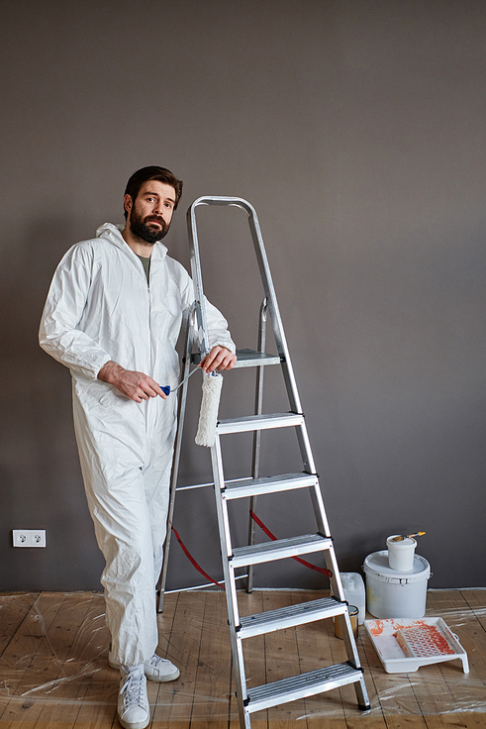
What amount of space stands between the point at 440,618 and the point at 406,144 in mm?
2010

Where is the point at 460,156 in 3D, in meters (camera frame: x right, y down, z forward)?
(0.96, -0.92, 2.44)

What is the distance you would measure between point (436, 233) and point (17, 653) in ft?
8.03

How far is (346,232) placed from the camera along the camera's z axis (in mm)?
2453

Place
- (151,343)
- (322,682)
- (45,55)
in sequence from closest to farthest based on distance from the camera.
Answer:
(322,682) → (151,343) → (45,55)

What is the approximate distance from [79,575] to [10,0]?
2.56 metres

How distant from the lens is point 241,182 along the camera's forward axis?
95.5 inches

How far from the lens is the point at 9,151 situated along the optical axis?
2.40 m

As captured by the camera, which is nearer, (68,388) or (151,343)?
(151,343)

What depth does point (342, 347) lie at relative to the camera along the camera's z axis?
2.49 m

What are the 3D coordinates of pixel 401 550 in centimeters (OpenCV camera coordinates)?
(66, 78, 229)

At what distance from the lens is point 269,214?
2438 mm

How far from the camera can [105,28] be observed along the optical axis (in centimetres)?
238

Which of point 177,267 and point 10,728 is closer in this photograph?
point 10,728

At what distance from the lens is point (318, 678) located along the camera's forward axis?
171 cm

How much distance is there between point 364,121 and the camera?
7.95 feet

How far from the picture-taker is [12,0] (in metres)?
2.37

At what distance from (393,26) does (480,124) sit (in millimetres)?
571

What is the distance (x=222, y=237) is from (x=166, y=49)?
2.77 feet

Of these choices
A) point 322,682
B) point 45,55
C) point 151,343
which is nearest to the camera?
point 322,682

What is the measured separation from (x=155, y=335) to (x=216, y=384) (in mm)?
374

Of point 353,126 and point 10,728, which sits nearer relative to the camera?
point 10,728

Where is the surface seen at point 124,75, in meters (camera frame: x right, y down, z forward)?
(-0.52, -1.26, 2.40)
